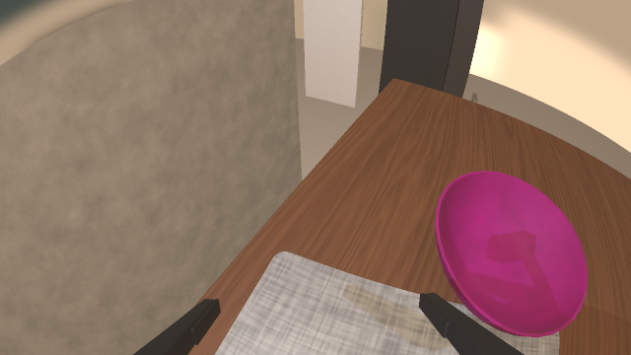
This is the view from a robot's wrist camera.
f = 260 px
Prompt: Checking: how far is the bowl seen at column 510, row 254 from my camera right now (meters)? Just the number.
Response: 0.227

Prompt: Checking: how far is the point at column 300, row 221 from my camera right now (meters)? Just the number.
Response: 0.280

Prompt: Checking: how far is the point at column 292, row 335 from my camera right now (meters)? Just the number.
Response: 0.188

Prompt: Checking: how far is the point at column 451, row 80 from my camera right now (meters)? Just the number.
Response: 1.454

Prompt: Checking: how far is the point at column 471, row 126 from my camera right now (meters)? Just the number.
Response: 0.437

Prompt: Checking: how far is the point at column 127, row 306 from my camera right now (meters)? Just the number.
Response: 0.432

